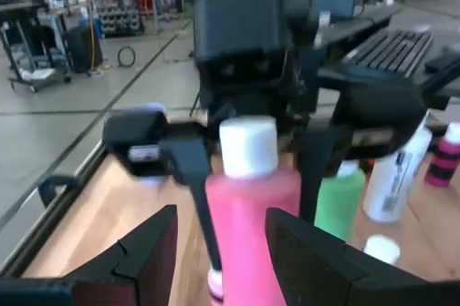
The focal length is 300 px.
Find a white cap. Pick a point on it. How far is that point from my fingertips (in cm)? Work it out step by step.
Where the fingertips would meet: pixel (222, 218), depth ≈ 11.0 cm
White cap: pixel (247, 145), depth ≈ 13.6 cm
Ahead = object depth - fingertip depth = 13.6 - 11.0 = 2.6 cm
Right of the fingertips ≈ 1.4 cm
Down from the fingertips ≈ -2.9 cm
Straight-line distance = √(ahead² + right² + down²) = √(2.6² + 1.4² + (-2.9)²) = 4.1 cm
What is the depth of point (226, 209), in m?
0.141
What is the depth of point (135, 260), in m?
0.066
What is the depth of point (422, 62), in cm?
72.8
